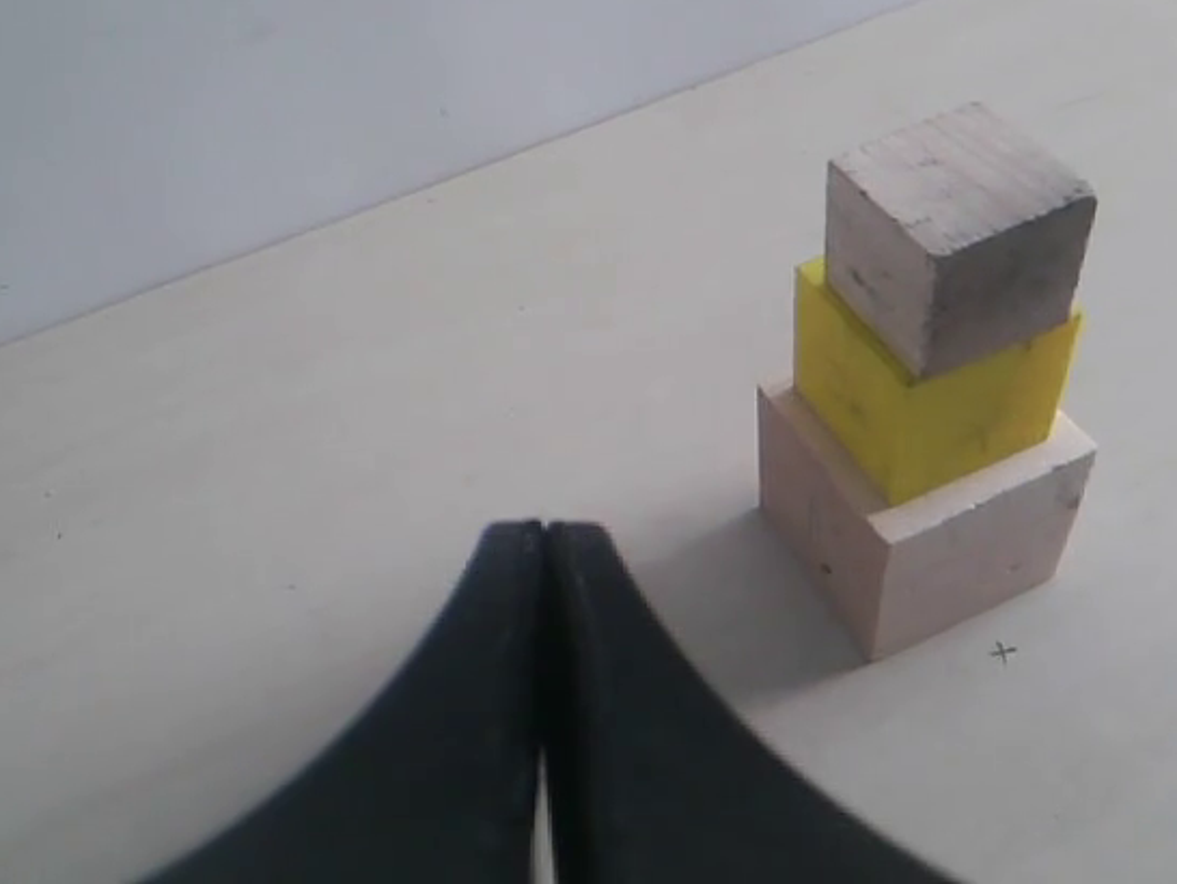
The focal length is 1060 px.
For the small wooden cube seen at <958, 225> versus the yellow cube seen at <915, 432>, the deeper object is the yellow cube.
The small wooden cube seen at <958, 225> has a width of 0.07m.
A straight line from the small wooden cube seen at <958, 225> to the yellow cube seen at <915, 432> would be 0.07m long.
